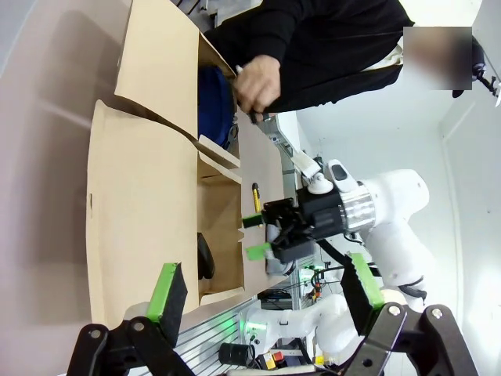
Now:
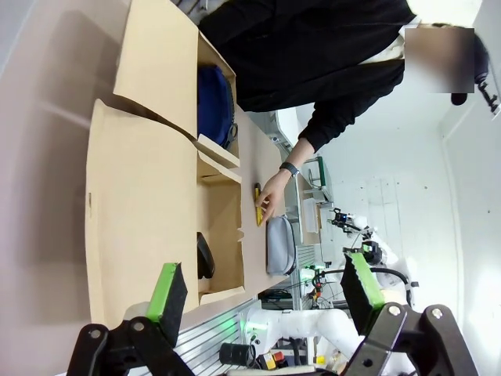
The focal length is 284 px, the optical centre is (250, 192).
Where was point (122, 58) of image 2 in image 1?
[123, 59]
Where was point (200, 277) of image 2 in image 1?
[200, 277]
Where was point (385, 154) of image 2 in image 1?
[385, 155]
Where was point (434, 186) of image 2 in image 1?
[434, 187]
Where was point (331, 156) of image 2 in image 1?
[331, 155]
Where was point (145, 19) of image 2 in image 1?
[146, 19]
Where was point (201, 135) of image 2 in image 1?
[202, 136]
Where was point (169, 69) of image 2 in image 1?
[170, 69]
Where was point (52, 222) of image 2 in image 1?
[53, 223]
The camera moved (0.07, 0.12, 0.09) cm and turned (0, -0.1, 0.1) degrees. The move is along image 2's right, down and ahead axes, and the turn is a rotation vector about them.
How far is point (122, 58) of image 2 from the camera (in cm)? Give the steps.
In image 1: (123, 59)
Lens distortion: too large to triangulate
Depth: about 28.6 cm
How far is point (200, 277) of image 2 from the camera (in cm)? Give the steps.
In image 1: (200, 277)
Lens distortion: small
With the camera's turn undone = (200, 277) rotated by (0, 0.1, -0.1) degrees = (201, 277)
Disparity in x = 201 - 200 = 1 px, too small to triangulate
Depth: about 53.1 cm
